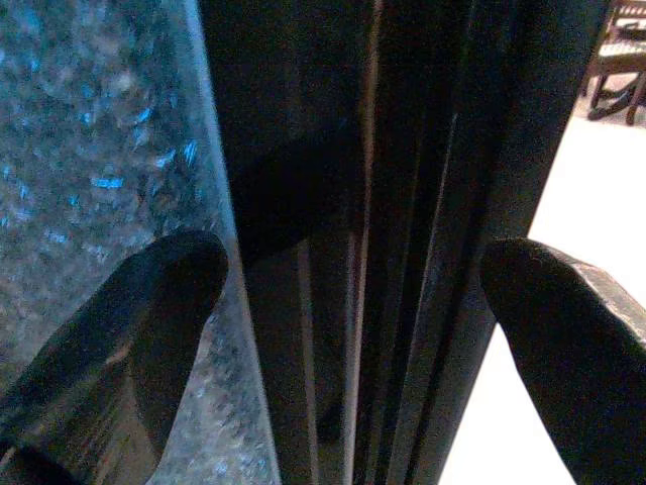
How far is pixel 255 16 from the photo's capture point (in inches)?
3.04

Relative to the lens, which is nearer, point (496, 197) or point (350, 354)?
point (496, 197)

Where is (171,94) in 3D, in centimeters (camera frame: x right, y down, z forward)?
(-3.2, -3.0, 8.6)

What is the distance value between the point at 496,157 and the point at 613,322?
0.167 feet

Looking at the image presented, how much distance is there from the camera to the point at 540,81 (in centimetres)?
9.1

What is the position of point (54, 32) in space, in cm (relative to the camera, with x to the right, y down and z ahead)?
(-5.0, -3.8, 7.6)

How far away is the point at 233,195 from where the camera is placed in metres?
0.10

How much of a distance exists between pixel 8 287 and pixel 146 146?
0.217 feet

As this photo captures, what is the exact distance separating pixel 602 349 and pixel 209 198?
0.278 feet

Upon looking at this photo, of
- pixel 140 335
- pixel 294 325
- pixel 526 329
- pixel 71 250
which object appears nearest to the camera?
pixel 140 335

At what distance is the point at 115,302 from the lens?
64 millimetres

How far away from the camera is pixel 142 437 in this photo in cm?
6.3

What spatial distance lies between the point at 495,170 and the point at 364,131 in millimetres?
36

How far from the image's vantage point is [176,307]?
0.240ft

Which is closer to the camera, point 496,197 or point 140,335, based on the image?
point 140,335

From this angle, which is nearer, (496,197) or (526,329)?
(526,329)

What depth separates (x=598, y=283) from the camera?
0.07 m

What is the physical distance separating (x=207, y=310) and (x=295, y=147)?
0.140 ft

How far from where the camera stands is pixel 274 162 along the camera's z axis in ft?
0.31

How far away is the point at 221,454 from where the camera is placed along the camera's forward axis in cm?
17.1

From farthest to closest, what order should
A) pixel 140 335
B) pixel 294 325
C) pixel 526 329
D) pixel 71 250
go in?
pixel 294 325 > pixel 71 250 > pixel 526 329 > pixel 140 335

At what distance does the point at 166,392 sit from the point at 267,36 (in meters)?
0.07

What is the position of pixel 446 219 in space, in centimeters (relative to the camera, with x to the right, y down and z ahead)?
(3.4, -0.5, 11.3)
